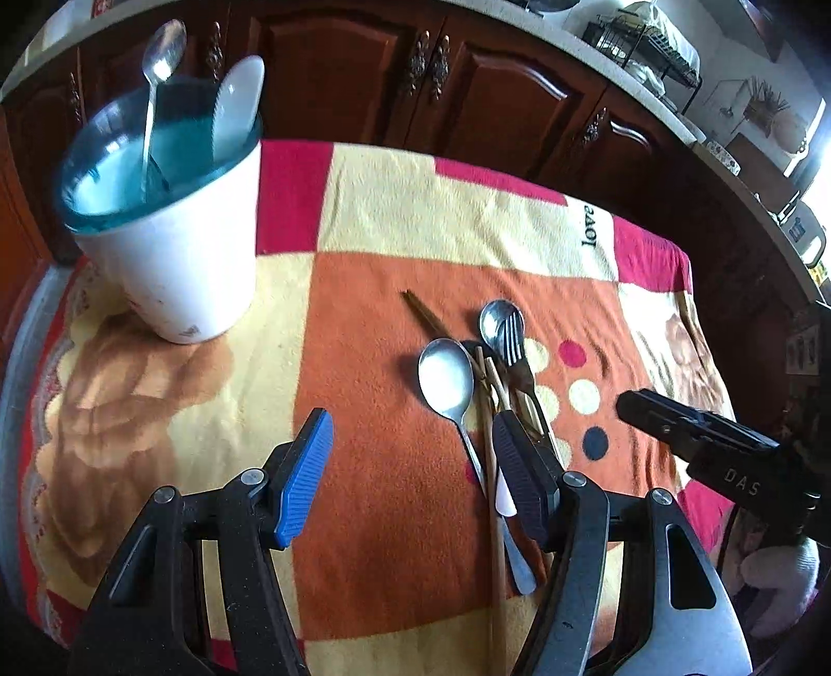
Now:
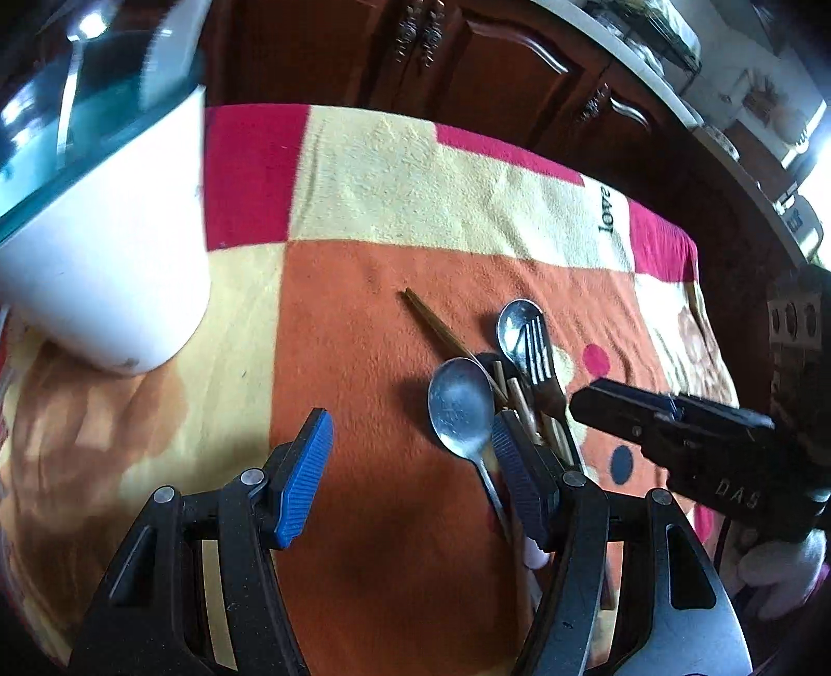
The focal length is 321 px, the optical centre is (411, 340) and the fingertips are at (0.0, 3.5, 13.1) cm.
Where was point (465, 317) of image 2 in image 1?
[454, 312]
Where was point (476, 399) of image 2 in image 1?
[458, 372]
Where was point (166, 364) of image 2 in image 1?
[219, 337]
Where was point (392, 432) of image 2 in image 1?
[390, 393]
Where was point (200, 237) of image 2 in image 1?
[253, 244]
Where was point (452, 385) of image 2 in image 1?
[438, 360]
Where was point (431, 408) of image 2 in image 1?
[421, 377]
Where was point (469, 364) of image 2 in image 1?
[452, 344]
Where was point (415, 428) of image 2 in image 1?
[408, 391]
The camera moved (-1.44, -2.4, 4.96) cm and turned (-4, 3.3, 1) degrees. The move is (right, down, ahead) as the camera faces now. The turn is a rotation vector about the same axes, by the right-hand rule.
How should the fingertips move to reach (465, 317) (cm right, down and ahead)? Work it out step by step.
Match in image 1: (454, 312)
Lens distortion: small
Corrected for the turn = (454, 312) rotated by (4, -3.3, -1) degrees = (435, 289)
Shift in x = 435 - 465 = -30 px
Pixels from centre = 435 - 411 = 24 px
Depth = (focal length * move right - pixels from centre * move ahead) / shift = (321 * (-1.44) - 24 * 4.96) / (-30) = (-462.24 - 119.04) / (-30) = -581.28 / (-30) = 19.4 cm
Right of the camera = (x - centre x) * depth / focal length = (465 - 411) * 19.4 / 321 = 3.3 cm
Down from the camera = (y - centre y) * depth / focal length = (317 - 340) * 19.4 / 321 = -1.4 cm
From the fingertips = (right, down, depth) - fingertips = (3.3, -1.4, 19.4) - (0.0, 3.5, 13.1) = (3.3, -4.9, 6.3) cm
Is that point where the fingertips would close? no
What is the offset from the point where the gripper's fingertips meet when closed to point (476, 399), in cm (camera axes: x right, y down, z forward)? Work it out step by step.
Match in image 1: (458, 372)
Lens distortion: small
Corrected for the turn = (458, 372) rotated by (4, -3.3, -1) degrees = (439, 349)
Shift in y = 349 - 399 = -50 px
Pixels from centre = 349 - 340 = 9 px
Depth = (focal length * move down - pixels from centre * move ahead) / shift = (321 * (-2.4) - 9 * 4.96) / (-50) = (-770.4 - 44.64) / (-50) = -815.04 / (-50) = 16.3 cm
Right of the camera = (x - centre x) * depth / focal length = (476 - 411) * 16.3 / 321 = 3.3 cm
Down from the camera = (y - centre y) * depth / focal length = (399 - 340) * 16.3 / 321 = 3.0 cm
From the fingertips = (right, down, depth) - fingertips = (3.3, 3.0, 16.3) - (0.0, 3.5, 13.1) = (3.3, -0.5, 3.2) cm
Is that point where the fingertips would close? no
